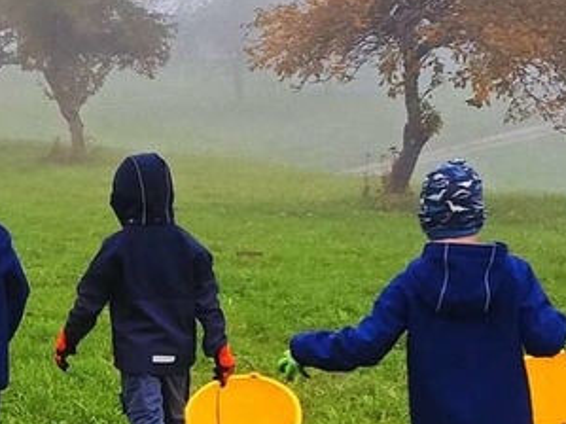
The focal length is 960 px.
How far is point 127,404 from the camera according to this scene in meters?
4.47

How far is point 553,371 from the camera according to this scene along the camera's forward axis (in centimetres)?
495

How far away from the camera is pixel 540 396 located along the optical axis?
5003mm

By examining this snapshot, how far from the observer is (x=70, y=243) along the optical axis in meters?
14.6

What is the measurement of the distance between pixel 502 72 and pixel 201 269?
17.7 metres

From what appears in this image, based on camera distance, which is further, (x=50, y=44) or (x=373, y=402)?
(x=50, y=44)

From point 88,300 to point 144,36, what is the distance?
32937 mm

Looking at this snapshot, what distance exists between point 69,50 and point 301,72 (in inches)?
546

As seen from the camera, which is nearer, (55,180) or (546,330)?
(546,330)

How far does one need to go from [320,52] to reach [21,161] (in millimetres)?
13200

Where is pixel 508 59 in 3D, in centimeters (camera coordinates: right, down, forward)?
(475, -321, 2102)

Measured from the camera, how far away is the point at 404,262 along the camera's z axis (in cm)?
1384

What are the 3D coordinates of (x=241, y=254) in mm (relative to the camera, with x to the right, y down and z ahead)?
(-609, 622, 14009)

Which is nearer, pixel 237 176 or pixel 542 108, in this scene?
pixel 542 108

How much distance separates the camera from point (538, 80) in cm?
2233

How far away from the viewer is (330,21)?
2274 centimetres

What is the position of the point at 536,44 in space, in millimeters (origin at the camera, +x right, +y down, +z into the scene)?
(5313, -3501, 20912)

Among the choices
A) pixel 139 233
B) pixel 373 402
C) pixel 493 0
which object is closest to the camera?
pixel 139 233

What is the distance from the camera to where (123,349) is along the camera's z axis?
14.3 feet

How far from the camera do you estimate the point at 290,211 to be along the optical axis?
67.8 feet

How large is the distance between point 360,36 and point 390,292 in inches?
789

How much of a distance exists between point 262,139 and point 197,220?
39450mm

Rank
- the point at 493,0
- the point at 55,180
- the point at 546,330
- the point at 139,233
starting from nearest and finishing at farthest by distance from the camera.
the point at 546,330 < the point at 139,233 < the point at 493,0 < the point at 55,180
